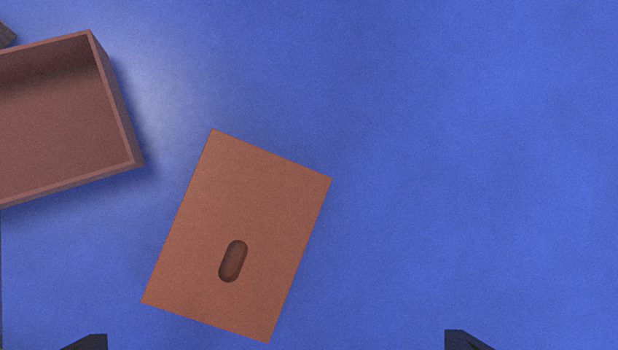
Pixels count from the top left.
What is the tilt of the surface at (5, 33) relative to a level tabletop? 90 deg
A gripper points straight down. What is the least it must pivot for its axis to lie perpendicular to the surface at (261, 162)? 0 deg
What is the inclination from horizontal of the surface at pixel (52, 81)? 0 deg
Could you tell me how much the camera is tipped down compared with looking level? 77 deg
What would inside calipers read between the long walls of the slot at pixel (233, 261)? 1 centimetre
